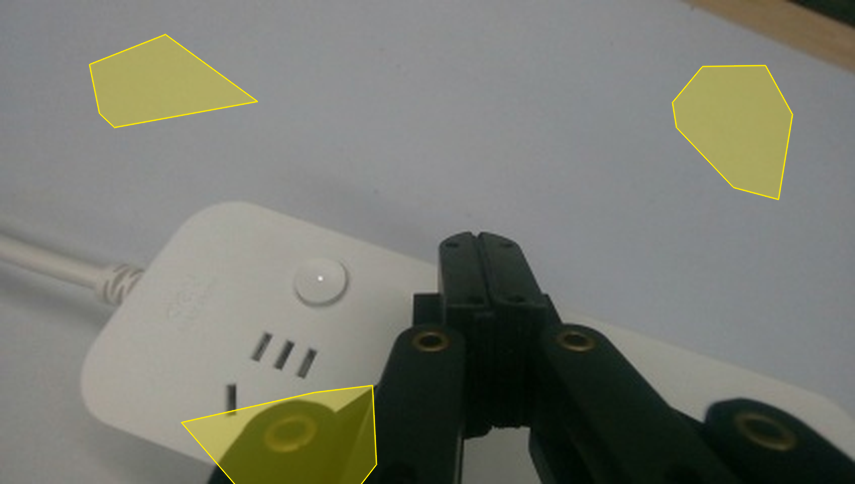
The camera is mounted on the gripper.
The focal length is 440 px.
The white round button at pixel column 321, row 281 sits 12.1cm from the camera.
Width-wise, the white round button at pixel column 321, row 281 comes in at 1.4cm.
